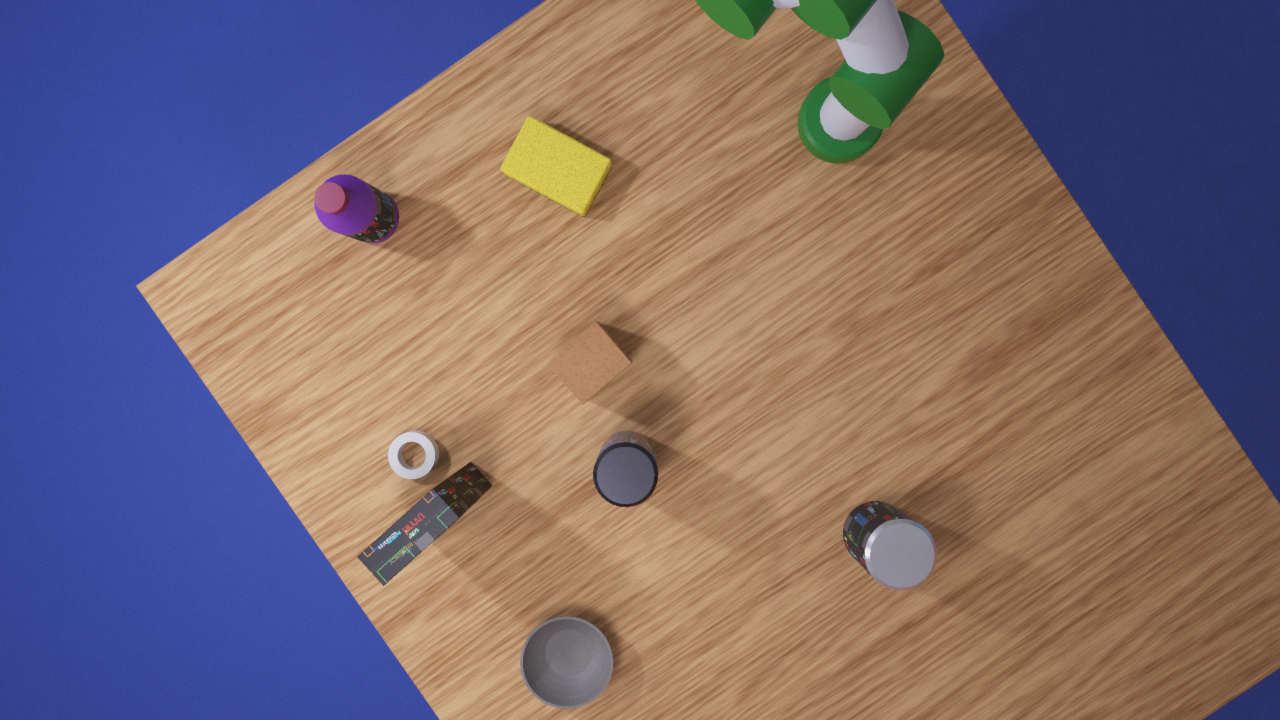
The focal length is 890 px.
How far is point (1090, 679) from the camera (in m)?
1.022
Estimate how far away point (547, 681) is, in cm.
101.1
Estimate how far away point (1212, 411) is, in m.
1.014
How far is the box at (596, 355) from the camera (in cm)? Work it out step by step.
Actual size ≈ 6.9 cm
Opposite edges: (565, 383), (614, 341)
Apparent size = √((614 − 565)² + (383 − 341)²) = 65 px
Distance = focal length × actual size / apparent size = 890 × 6.9 / 65 = 94.5 cm
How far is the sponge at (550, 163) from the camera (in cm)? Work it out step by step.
Actual size ≈ 10.7 cm
Opposite edges: (513, 143), (599, 189)
Apparent size = √((599 − 513)² + (189 − 143)²) = 98 px
Distance = focal length × actual size / apparent size = 890 × 10.7 / 98 = 97.2 cm
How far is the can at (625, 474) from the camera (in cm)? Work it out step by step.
Actual size ≈ 7.8 cm
Opposite edges: (625, 431), (625, 506)
Apparent size = 506 − 431 = 75 px
Distance = focal length × actual size / apparent size = 890 × 7.8 / 75 = 92.6 cm
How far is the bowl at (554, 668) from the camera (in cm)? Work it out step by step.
Actual size ≈ 10.2 cm
Opposite edges: (525, 683), (607, 642)
Apparent size = √((607 − 525)² + (683 − 642)²) = 92 px
Distance = focal length × actual size / apparent size = 890 × 10.2 / 92 = 98.7 cm
